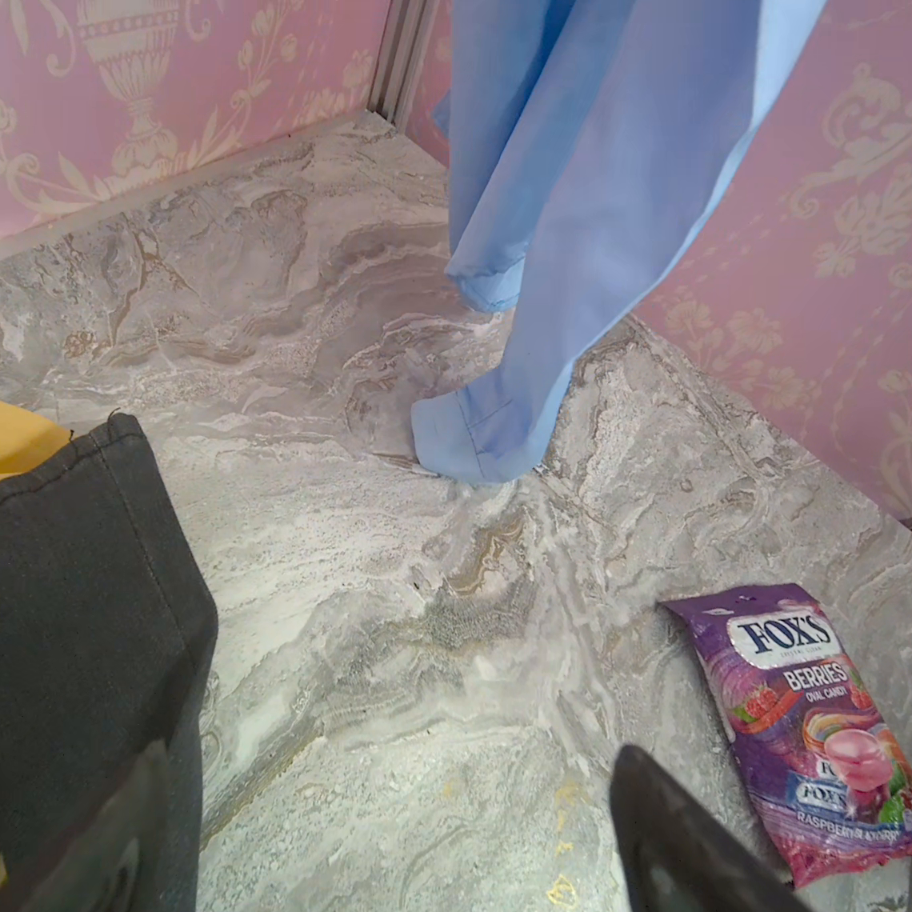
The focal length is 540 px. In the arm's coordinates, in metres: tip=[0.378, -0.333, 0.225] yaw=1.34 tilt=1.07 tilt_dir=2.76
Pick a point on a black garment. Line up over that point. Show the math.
Black garment: at (25, 639)
Going straight down, the gripper lands at: (274, 827)
Offset right in the image ~ -0.109 m
Offset up in the image ~ 0.056 m
Image right, in the arm's axes = (cos(yaw), sin(yaw)) = (cos(1.34), sin(1.34)) = (0.229, 0.973)
Image up, in the arm's axes = (-sin(yaw), cos(yaw)) = (-0.973, 0.229)
Move = offset right * image right + offset up * image up = -0.109 * (0.229, 0.973) + 0.056 * (-0.973, 0.229) = (-0.079, -0.093) m
Goal = tip + move = (0.378, -0.333) + (-0.079, -0.093) = (0.299, -0.426) m
Length of the move = sqrt((-0.079)**2 + (-0.093)**2) = 0.122 m
Lined up before the move (within 0.02 m)? 0.122 >= 0.02, so no
